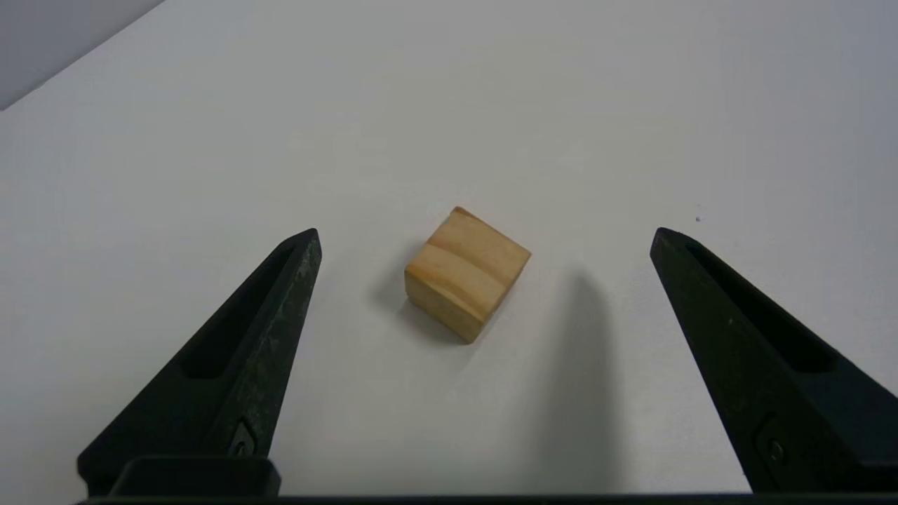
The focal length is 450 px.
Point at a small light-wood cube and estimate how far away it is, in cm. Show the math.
Location: (463, 272)
Edges: (425, 244), (502, 299)
Size in the image = √((502 − 425)² + (299 − 244)²) = 95 px
Actual size ≈ 2.5 cm
Depth = focal length × actual size / size in the image = 450 × 2.5 / 95 = 11.8 cm
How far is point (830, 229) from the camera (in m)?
0.161
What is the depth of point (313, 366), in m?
0.135
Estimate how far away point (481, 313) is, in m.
0.117
